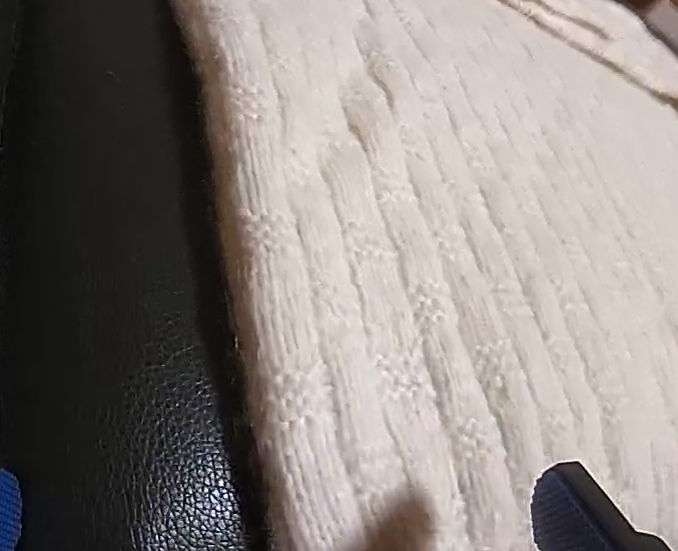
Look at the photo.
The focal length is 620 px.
(1) Is the spot at (x=440, y=160) nearer to the camera than the spot at (x=280, y=374), or the other way round?
Solution: The spot at (x=280, y=374).
(2) What depth does the camera see the spot at (x=185, y=521) at?
Solution: 4 in.
(3) What's the straight distance from the spot at (x=185, y=521) over to the spot at (x=33, y=285)?
Solution: 2 in.
(4) Let me know the depth of the spot at (x=175, y=396).
Solution: 5 in.
(5) Taking depth into account, what's the distance between the spot at (x=450, y=514) and the spot at (x=440, y=160)?
Solution: 4 in.
(6) what is distance of the spot at (x=505, y=516) to the camera
Solution: 5 in.
